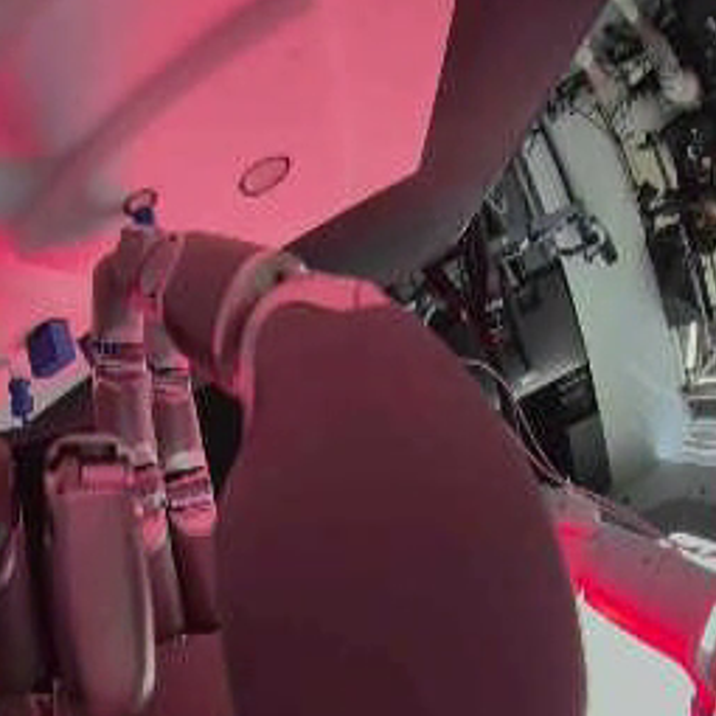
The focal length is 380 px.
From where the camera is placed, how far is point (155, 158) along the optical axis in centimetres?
9.8

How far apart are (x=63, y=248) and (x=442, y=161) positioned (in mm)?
230

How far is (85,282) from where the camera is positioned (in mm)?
131

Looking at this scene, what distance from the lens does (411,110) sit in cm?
16.9

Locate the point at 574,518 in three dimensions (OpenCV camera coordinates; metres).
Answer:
(0.277, 0.146, 0.429)

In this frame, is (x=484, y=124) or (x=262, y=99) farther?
(x=484, y=124)

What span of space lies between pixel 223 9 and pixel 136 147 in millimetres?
39

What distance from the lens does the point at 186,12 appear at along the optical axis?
69 mm

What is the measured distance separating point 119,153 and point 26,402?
0.15 meters

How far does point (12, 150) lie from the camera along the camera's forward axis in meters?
0.06

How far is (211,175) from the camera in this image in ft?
0.40

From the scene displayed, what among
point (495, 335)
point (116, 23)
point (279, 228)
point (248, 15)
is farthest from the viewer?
point (495, 335)

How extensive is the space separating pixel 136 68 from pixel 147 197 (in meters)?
0.04

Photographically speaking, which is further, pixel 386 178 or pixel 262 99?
pixel 386 178

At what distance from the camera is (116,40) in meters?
0.06

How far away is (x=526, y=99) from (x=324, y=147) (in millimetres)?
149

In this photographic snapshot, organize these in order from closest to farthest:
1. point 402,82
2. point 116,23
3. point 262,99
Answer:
point 116,23, point 262,99, point 402,82

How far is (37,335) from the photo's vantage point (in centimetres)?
12.9

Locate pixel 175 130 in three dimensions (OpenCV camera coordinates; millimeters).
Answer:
(-48, -54, 93)

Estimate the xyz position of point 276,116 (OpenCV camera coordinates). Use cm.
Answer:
(-2.4, -6.6, 11.8)

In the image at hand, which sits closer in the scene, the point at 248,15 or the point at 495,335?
the point at 248,15

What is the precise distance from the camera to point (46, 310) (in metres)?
0.13

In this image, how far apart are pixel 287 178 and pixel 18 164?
110 millimetres
